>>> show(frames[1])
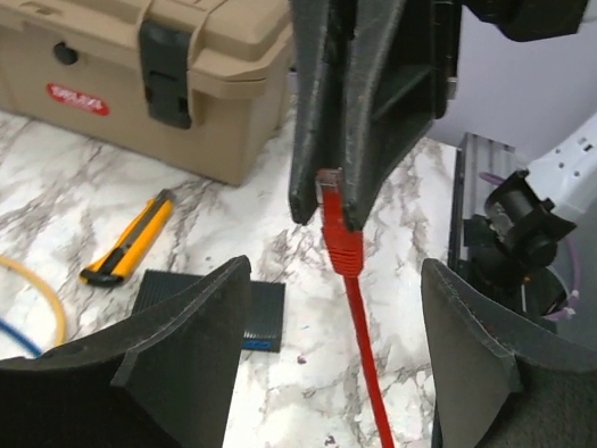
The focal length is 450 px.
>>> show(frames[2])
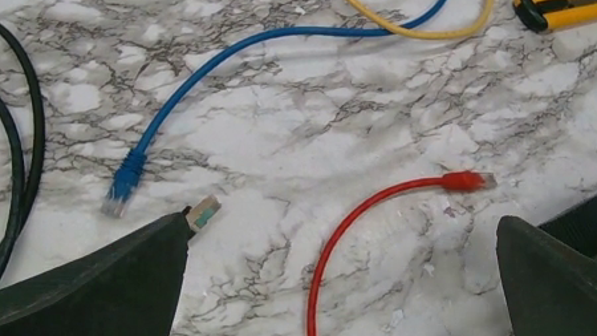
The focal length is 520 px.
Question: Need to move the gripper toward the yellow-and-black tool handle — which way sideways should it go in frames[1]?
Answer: Left

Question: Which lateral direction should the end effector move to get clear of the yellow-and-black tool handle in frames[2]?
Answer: Left

